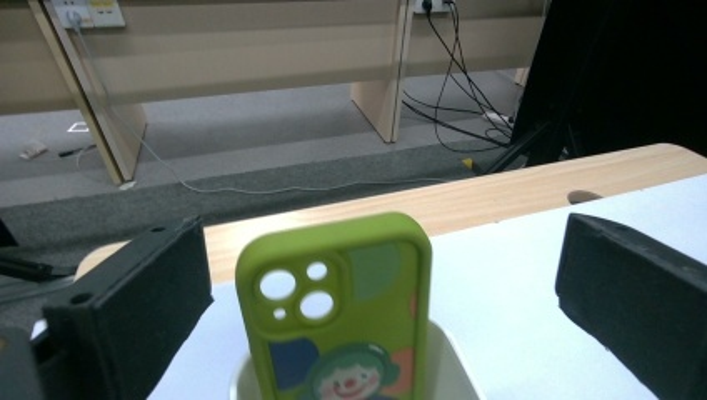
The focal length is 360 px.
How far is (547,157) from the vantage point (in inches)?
55.70

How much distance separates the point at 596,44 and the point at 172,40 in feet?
4.654

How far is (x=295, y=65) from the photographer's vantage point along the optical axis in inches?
57.33

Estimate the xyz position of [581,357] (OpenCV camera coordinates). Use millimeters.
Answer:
(166, 114, 257)

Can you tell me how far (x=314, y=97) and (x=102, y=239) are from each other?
55.16 inches

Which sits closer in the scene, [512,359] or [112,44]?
[512,359]

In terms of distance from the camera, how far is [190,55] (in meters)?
1.315

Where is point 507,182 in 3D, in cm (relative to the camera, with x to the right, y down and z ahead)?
(19.9, -2.1, 45.7)

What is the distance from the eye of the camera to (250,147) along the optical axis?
175.7 cm

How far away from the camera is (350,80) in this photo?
156.6 cm

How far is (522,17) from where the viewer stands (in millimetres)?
1555

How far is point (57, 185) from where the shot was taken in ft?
4.841

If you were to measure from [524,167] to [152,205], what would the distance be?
1.503 m

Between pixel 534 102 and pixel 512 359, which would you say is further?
pixel 534 102

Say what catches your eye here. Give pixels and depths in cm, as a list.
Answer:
- green phone case (337, 309): 14.3 cm

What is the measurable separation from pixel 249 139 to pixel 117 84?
24.94 inches

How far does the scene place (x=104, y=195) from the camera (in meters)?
1.436

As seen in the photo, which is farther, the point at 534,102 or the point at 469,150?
the point at 469,150
